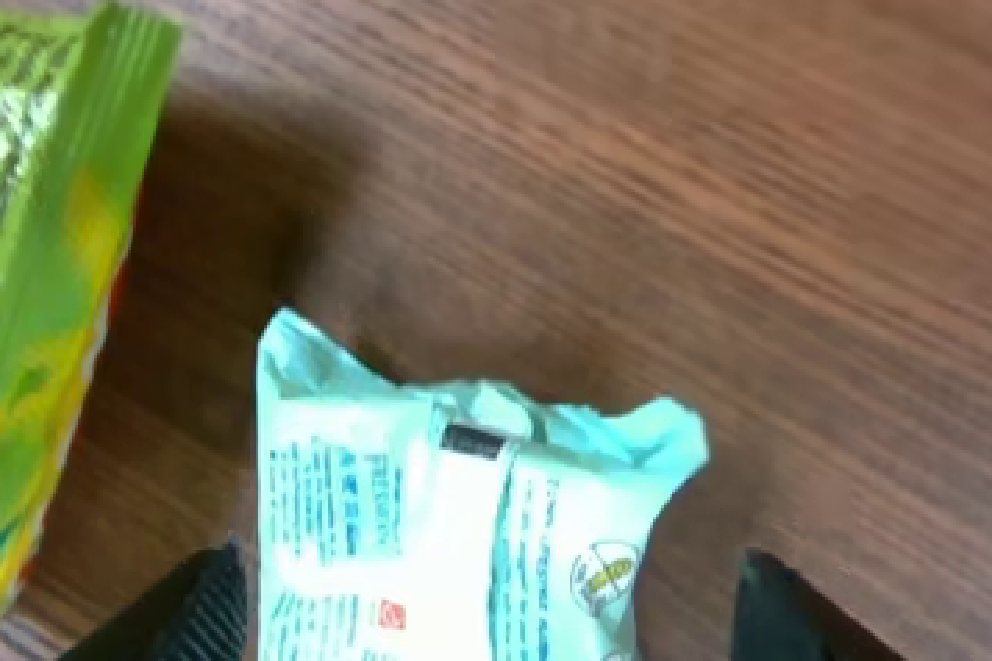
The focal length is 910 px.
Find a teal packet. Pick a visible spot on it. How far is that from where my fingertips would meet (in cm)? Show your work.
Where the fingertips would meet: at (484, 594), depth ~ 9.5 cm
Teal packet: at (459, 501), depth ~ 13.6 cm
Ahead = object depth - fingertip depth = 13.6 - 9.5 = 4.1 cm
Right of the fingertips ~ -0.4 cm
Down from the fingertips ~ 0.1 cm
Straight-line distance = sqrt(ahead**2 + right**2 + down**2) = sqrt(4.1**2 + (-0.4)**2 + 0.1**2) = 4.1 cm
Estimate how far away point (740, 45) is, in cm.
16.4
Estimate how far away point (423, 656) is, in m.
0.14
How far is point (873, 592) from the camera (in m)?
0.16
